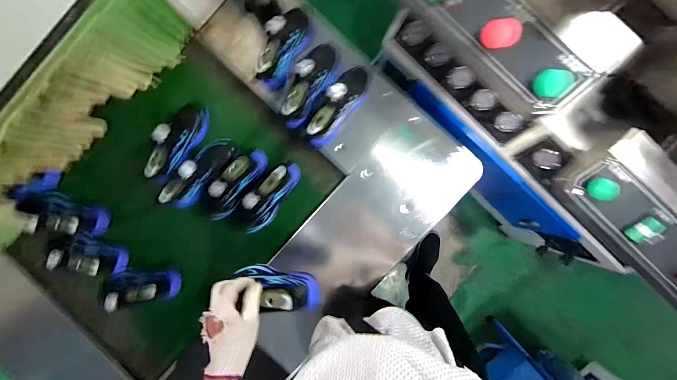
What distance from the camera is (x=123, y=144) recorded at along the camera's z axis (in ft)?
2.665

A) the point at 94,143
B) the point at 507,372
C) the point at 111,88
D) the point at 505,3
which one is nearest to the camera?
the point at 505,3

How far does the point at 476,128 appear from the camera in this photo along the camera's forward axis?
0.807 m

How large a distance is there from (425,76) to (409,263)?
87.4cm

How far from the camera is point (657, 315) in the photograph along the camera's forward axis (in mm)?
1344

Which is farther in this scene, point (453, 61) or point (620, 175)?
point (453, 61)

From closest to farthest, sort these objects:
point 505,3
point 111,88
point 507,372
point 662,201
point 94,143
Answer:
point 505,3
point 662,201
point 111,88
point 94,143
point 507,372

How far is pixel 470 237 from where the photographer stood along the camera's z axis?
4.499ft

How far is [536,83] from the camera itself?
0.462 metres

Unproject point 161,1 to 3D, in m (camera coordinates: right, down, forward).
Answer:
(-0.377, -0.402, 0.645)

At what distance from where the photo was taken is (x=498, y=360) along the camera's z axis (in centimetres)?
126.4

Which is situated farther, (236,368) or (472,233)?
(472,233)

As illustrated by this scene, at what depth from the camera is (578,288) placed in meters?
1.577

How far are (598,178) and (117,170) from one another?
43.53 inches

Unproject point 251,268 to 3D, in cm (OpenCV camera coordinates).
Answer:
(-17.9, 16.1, 62.2)

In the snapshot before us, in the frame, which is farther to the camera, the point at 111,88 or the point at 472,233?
the point at 472,233

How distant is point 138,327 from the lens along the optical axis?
31.52 inches

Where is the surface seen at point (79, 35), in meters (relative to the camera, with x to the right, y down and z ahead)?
(-0.488, -0.290, 0.570)

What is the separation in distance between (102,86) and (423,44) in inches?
29.55

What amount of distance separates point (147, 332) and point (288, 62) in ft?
2.586

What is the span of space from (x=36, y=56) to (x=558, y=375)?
74.41 inches

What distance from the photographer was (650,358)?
1388mm

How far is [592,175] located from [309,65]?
1.967 ft
